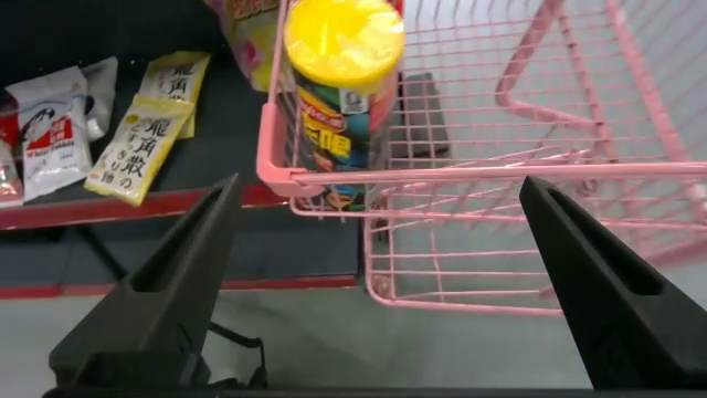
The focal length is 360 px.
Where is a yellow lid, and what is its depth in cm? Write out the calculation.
Location: (345, 33)
Edges: (285, 45), (403, 45)
Apparent span = 403 - 285 = 118 px
Real span: about 6.4 cm
Depth = focal length * real span / apparent span = 360 * 6.4 / 118 = 19.5 cm
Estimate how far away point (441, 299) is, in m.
0.885
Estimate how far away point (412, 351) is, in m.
0.886
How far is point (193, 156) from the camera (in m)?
0.583
